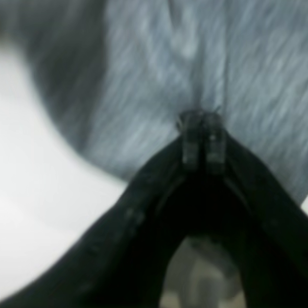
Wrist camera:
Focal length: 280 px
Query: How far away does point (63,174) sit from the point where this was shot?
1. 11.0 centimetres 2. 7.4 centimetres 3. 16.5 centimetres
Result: 1
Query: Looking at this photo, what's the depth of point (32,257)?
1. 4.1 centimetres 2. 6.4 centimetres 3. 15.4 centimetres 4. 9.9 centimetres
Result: 4
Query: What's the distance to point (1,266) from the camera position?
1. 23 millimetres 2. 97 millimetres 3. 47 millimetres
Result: 2
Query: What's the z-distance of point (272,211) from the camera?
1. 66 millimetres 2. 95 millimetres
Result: 1
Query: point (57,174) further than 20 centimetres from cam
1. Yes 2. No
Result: 2
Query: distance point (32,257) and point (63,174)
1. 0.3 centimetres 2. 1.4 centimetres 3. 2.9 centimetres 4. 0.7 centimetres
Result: 3
